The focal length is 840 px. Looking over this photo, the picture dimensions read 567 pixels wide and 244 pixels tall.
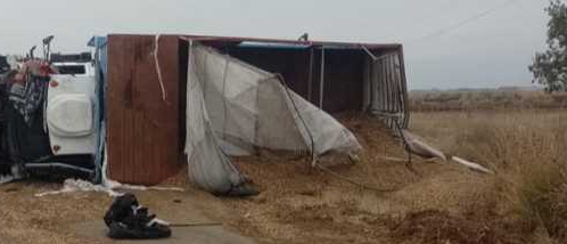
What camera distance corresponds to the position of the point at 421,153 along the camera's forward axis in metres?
16.0

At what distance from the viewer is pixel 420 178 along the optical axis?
14.1 m

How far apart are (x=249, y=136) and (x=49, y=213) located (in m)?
4.03

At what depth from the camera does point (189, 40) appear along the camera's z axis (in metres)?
14.2

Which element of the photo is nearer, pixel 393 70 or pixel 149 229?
pixel 149 229

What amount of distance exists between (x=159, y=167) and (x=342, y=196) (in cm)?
327

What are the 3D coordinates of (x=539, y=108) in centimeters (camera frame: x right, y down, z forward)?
(1113, -54, 3891)

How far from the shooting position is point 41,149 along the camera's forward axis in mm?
14523

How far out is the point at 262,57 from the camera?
16579 millimetres

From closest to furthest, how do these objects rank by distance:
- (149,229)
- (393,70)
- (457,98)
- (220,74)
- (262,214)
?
1. (149,229)
2. (262,214)
3. (220,74)
4. (393,70)
5. (457,98)

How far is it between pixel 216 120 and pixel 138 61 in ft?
5.56

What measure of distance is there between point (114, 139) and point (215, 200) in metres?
2.35

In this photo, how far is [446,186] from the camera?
1282cm

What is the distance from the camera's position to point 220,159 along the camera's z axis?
13.1 meters

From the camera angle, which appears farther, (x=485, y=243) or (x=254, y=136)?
(x=254, y=136)

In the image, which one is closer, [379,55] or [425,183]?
[425,183]

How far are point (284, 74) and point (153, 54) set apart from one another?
11.6 ft

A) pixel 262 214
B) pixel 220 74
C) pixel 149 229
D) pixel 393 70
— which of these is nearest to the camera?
pixel 149 229

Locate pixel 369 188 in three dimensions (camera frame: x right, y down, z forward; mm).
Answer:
(1334, 1054, 13475)

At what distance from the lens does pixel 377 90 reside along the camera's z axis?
1757cm

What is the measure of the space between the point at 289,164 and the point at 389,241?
4227 millimetres

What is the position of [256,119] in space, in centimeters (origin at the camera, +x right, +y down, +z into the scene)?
(-45, -5, 1393)

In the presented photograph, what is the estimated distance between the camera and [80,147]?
14278 millimetres
